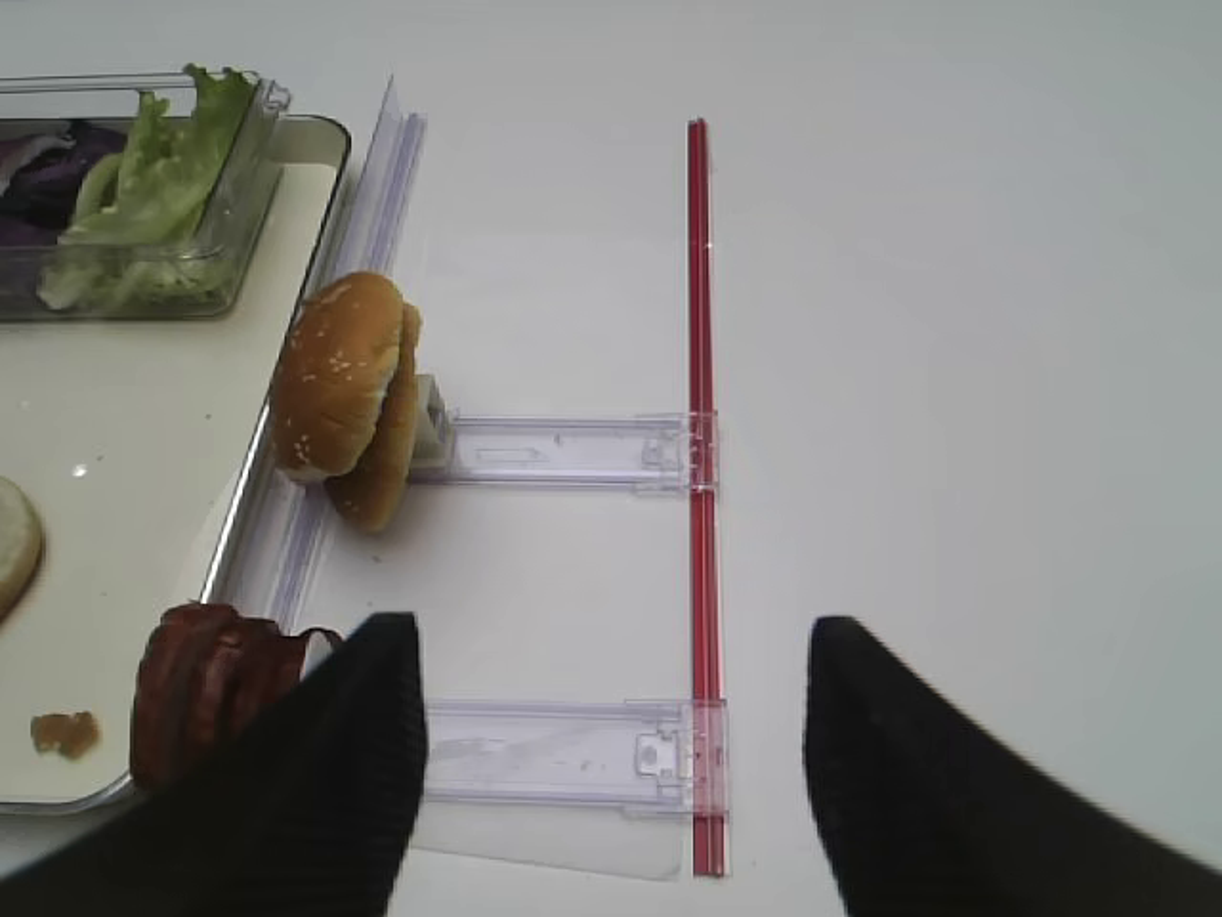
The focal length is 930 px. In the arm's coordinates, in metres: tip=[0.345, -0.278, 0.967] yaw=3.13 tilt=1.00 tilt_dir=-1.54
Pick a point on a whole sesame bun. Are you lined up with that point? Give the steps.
Whole sesame bun: pixel (348, 400)
Where the gripper would land if lowered vertically: (655, 905)
Error right in the image ≈ -0.099 m
Error up in the image ≈ 0.144 m
Image right, in the arm's axes = (cos(yaw), sin(yaw)) = (cos(3.13), sin(3.13)) = (-1.000, 0.012)
Image up, in the arm's axes = (-sin(yaw), cos(yaw)) = (-0.012, -1.000)
Move = error right * image right + error up * image up = -0.099 * (-1.000, 0.012) + 0.144 * (-0.012, -1.000) = (0.097, -0.145) m
Target = tip + move = (0.345, -0.278) + (0.097, -0.145) = (0.442, -0.423) m
Length of the move = sqrt(0.097^2 + (-0.145)^2) = 0.174 m
Lined up (within 0.02 m)? 0.174 >= 0.02, so no
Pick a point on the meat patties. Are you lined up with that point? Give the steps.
Meat patties: pixel (207, 692)
Where the gripper would land if lowered vertically: (655, 905)
Error right in the image ≈ -0.130 m
Error up in the image ≈ 0.049 m
Image right, in the arm's axes = (cos(yaw), sin(yaw)) = (cos(3.13), sin(3.13)) = (-1.000, 0.012)
Image up, in the arm's axes = (-sin(yaw), cos(yaw)) = (-0.012, -1.000)
Move = error right * image right + error up * image up = -0.130 * (-1.000, 0.012) + 0.049 * (-0.012, -1.000) = (0.129, -0.051) m
Target = tip + move = (0.345, -0.278) + (0.129, -0.051) = (0.474, -0.329) m
Length of the move = sqrt(0.129^2 + (-0.051)^2) = 0.139 m
Lined up (within 0.02 m)? 0.139 >= 0.02, so no
